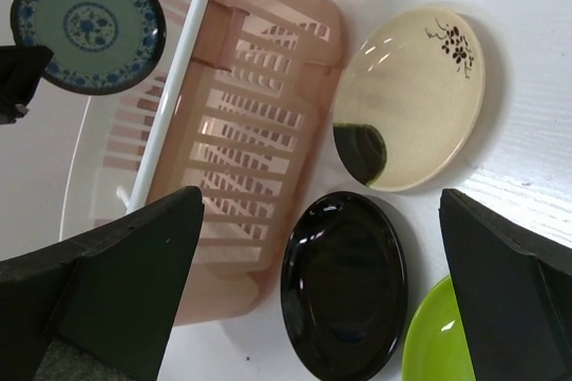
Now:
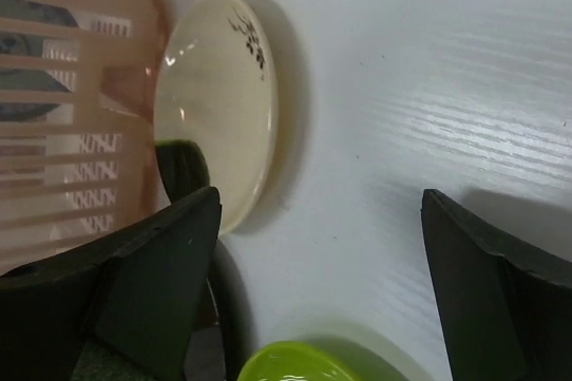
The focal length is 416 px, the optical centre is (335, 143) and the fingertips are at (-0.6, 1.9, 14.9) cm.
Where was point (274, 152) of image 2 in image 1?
[473, 128]
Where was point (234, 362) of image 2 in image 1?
[405, 304]
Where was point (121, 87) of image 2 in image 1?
[305, 81]
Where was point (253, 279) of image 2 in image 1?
[428, 228]
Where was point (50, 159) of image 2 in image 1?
[241, 123]
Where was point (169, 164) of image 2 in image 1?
[345, 140]
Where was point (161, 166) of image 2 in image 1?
[338, 141]
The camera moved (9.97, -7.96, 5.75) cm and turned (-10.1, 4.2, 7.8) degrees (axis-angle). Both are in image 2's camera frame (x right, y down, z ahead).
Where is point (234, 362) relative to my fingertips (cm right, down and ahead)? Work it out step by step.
Same point in image 1: (405, 304)
Lens distortion: small
With the camera's turn undone = (405, 304) rotated by (10.1, -4.2, -7.8) degrees = (386, 215)
Parallax in x = 386 - 234 = 152 px
Pixels from centre = 386 - 335 = 51 px
Depth = (focal length * move right - pixels from centre * move ahead) / parallax = (416 * 9.97 - 51 * 5.75) / 152 = (4147.52 - 293.25) / 152 = 3854.27 / 152 = 25.4 cm
Right of the camera = (x - centre x) * depth / focal length = (234 - 335) * 25.4 / 416 = -6.2 cm
Down from the camera = (y - centre y) * depth / focal length = (362 - 143) * 25.4 / 416 = 13.4 cm
From the fingertips = (right, down, depth) - fingertips = (-6.2, 13.4, 25.4) - (-0.6, 1.9, 14.9) = (-5.6, 11.5, 10.5) cm
Is that point where the fingertips would close? no
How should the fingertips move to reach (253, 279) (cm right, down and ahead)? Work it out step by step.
Same point in image 1: (428, 228)
Lens distortion: small
With the camera's turn undone = (428, 228) rotated by (10.1, -4.2, -7.8) degrees = (401, 142)
Parallax in x = 401 - 253 = 148 px
Pixels from centre = 401 - 335 = 66 px
Depth = (focal length * move right - pixels from centre * move ahead) / parallax = (416 * 9.97 - 66 * 5.75) / 148 = (4147.52 - 379.5) / 148 = 3768.02 / 148 = 25.5 cm
Right of the camera = (x - centre x) * depth / focal length = (253 - 335) * 25.5 / 416 = -5.0 cm
Down from the camera = (y - centre y) * depth / focal length = (279 - 143) * 25.5 / 416 = 8.3 cm
From the fingertips = (right, down, depth) - fingertips = (-5.0, 8.3, 25.5) - (-0.6, 1.9, 14.9) = (-4.4, 6.4, 10.6) cm
Is that point where the fingertips would close? no
